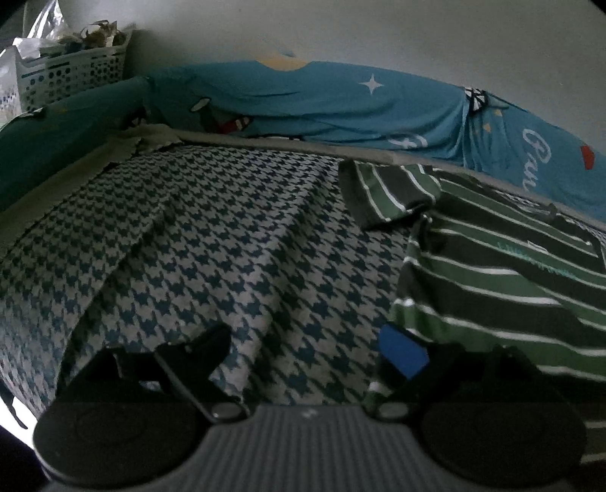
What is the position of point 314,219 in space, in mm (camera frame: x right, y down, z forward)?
(6, -46, 312)

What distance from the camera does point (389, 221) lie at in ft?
1.046

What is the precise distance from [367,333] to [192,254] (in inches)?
6.86

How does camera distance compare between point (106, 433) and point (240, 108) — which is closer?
point (106, 433)

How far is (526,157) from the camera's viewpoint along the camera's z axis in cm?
41.0

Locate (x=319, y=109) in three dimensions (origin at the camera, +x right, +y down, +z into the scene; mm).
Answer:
(18, -277, 466)

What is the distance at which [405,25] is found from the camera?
15.94 inches

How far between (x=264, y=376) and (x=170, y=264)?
0.141 m

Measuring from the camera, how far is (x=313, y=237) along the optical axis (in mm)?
287

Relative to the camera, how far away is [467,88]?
40.9cm

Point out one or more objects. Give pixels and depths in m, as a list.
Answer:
- bed (235, 242): 0.277 m
- shirt (503, 273): 0.251 m

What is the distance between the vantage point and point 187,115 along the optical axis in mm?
507

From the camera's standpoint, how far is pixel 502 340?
0.616 feet

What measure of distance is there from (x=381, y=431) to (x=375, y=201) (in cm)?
32.1

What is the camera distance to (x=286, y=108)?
0.476 metres

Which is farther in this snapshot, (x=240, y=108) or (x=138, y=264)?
(x=240, y=108)

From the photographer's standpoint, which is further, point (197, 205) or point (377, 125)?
point (377, 125)

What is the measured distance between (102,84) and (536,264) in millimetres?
916
